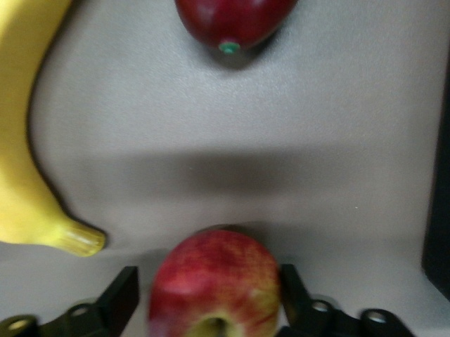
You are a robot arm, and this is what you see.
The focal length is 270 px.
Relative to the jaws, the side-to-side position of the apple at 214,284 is 0.2 inches to the right.
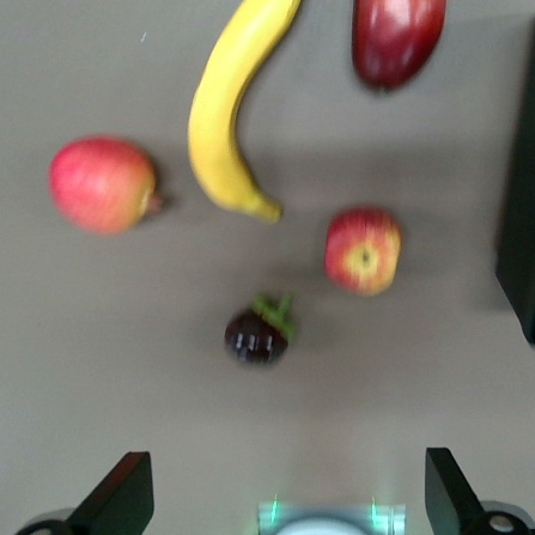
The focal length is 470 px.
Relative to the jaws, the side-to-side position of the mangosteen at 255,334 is 2.0 inches to the left.
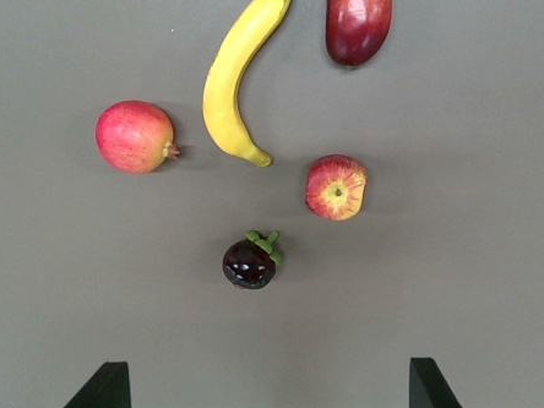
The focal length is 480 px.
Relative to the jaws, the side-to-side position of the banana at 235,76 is 2.3 inches to the left.
